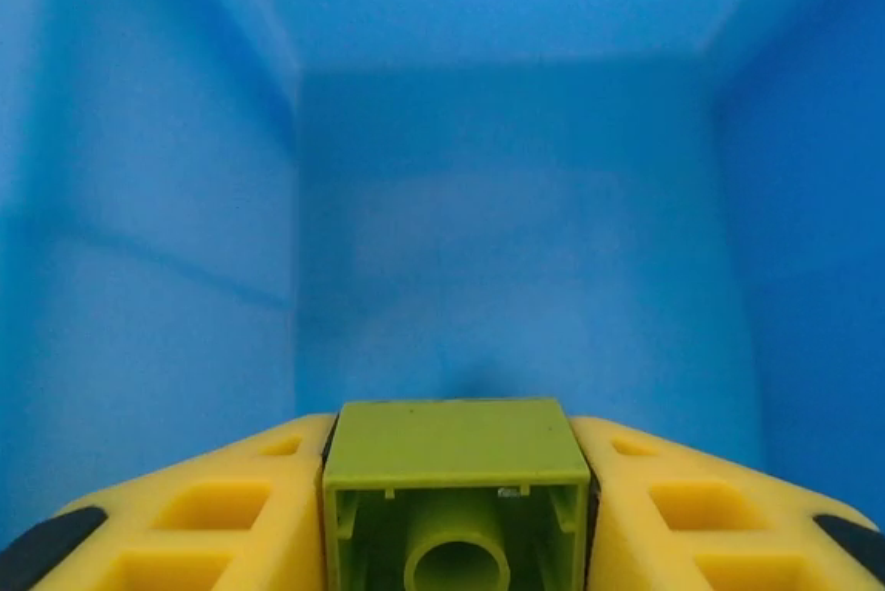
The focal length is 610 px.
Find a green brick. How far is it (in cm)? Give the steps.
Pixel: (452, 494)
Opposite edges: (324, 494), (586, 494)
Apparent span = 586 − 324 = 262 px
Actual span ≈ 3.1 cm
Distance from the camera = focal length × actual span / apparent span = 610 × 3.1 / 262 = 7.2 cm
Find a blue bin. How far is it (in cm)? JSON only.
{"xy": [329, 131], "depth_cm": 18.2}
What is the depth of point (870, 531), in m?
0.060
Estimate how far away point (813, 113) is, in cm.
13.5
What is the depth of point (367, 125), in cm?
18.2
